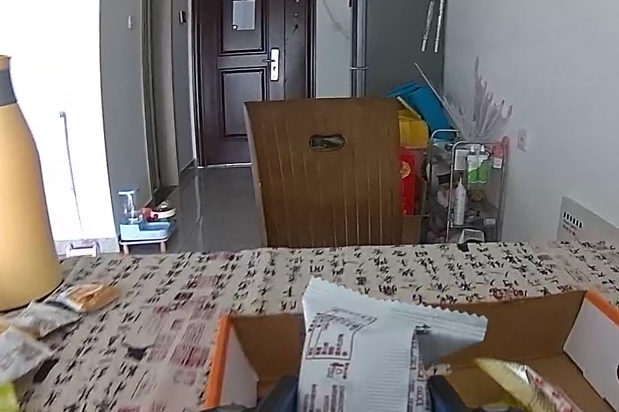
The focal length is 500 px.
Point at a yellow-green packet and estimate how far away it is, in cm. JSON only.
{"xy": [515, 387], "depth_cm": 34.4}
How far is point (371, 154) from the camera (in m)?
1.229
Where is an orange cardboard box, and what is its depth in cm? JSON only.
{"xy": [595, 327], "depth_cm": 41.1}
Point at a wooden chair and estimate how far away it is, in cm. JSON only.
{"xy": [328, 173], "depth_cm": 119.6}
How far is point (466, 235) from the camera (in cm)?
219.8
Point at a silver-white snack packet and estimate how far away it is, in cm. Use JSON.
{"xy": [368, 393], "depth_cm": 12.6}
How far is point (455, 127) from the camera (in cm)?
254.4
